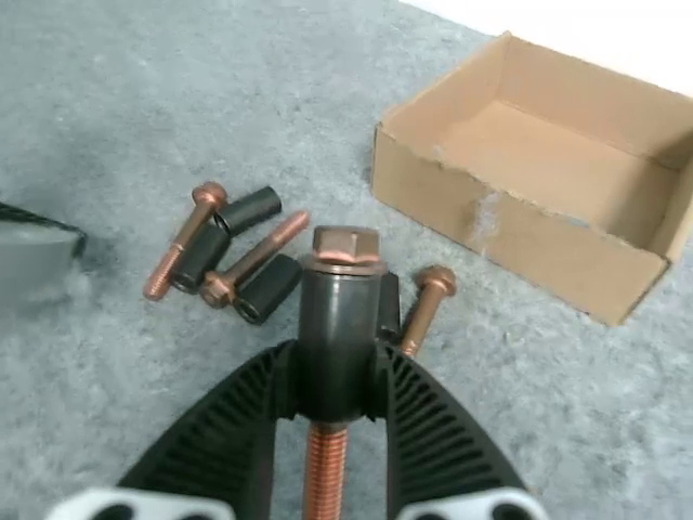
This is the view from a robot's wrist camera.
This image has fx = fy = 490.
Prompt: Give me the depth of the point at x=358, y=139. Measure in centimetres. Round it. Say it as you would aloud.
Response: Thirty-three centimetres.

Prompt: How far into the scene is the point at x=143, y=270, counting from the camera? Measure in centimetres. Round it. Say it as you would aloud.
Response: Twenty-five centimetres.

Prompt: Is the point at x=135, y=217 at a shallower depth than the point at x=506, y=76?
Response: Yes.

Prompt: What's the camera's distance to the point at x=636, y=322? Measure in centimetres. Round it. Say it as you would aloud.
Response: Twenty-four centimetres.

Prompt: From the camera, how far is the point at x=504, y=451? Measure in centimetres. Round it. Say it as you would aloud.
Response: Twenty centimetres.

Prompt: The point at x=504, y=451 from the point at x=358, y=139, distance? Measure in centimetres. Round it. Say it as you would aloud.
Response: Twenty-two centimetres.

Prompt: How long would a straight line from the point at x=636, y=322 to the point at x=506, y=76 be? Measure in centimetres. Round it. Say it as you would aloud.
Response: Nineteen centimetres.

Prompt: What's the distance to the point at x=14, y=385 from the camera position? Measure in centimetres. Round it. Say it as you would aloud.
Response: Twenty-one centimetres.

